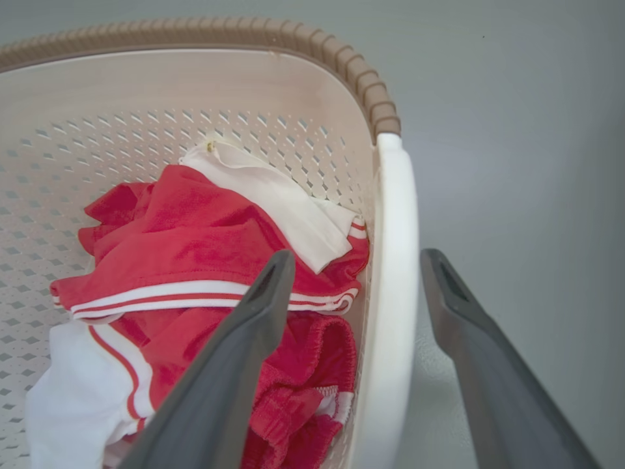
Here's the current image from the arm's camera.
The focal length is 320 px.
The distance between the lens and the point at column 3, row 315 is 0.247 m.
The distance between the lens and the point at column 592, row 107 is 0.220 m.
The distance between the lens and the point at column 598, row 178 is 0.203 m.
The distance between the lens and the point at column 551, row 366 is 0.175 m.
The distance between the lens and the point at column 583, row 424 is 0.162 m.
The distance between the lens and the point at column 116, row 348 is 0.202 m.
